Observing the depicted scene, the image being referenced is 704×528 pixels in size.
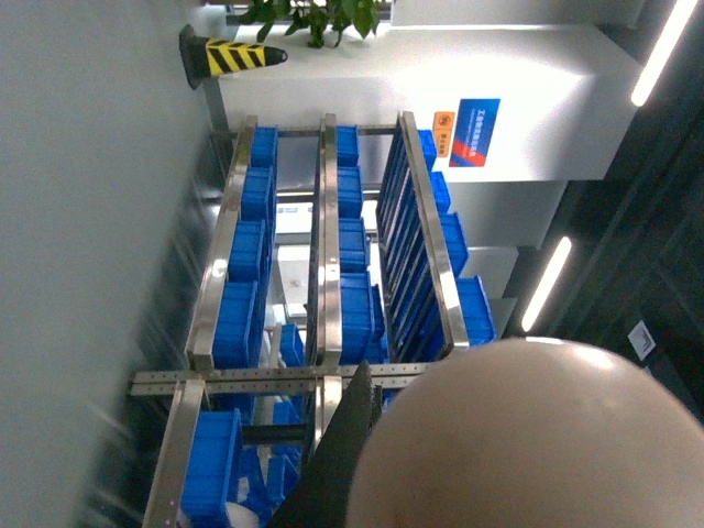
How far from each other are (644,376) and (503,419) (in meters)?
0.028

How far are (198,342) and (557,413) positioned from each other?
1.902m

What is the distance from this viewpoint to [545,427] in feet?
0.226

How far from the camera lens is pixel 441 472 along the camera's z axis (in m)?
0.068

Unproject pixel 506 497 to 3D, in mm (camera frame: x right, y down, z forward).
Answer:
(20, 32, 63)

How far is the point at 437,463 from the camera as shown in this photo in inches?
2.74

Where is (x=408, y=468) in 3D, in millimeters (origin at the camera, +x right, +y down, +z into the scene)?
(7, 32, 72)

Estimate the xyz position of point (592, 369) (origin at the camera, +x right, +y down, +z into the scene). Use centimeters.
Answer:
(3.9, 1.6, 7.6)

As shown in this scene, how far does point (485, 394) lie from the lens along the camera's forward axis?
0.076 m

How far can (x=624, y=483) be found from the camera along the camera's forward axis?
2.45 inches

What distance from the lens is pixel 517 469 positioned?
65mm

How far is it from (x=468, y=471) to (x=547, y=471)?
0.037 feet

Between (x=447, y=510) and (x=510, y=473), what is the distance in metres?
0.011

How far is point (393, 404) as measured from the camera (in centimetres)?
8.7

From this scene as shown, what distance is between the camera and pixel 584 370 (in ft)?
0.249

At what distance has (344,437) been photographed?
0.089 meters

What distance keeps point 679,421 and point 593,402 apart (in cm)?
1.3
